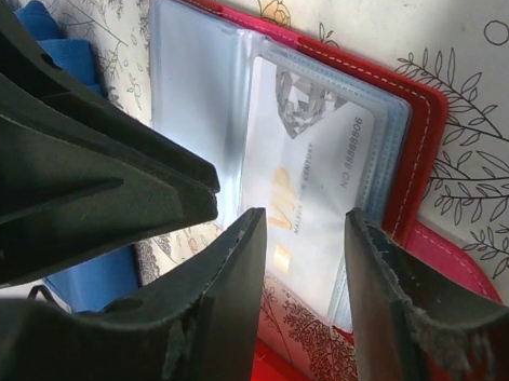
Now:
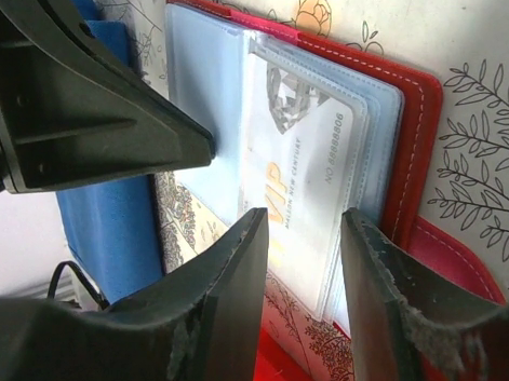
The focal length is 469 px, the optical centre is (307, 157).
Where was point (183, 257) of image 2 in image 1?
[159, 267]
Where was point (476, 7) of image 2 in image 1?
[415, 3]
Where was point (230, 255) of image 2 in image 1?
on the gripper
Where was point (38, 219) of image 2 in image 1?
hidden
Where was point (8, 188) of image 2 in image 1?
moved
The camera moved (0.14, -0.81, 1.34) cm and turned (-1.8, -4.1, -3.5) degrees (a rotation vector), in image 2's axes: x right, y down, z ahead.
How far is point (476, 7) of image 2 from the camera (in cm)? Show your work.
Same point in image 1: (415, 3)
Lens distortion: small
Without the rotation = (415, 3) rotated by (1.8, 4.1, 3.5) degrees = (462, -9)
Parallax in y = -9 - 7 = -16 px
Pixels from centre = -9 - 157 = -166 px
Depth = (focal length * move down - pixels from centre * move ahead) / parallax = (469 * (-0.81) - (-166) * 1.34) / (-16) = (-379.89 - (-222.44)) / (-16) = -157.45 / (-16) = 9.8 cm
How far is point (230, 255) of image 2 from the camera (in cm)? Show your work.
Same point in image 1: it moves with the camera, so can't triangulate
Depth ≈ 9.9 cm
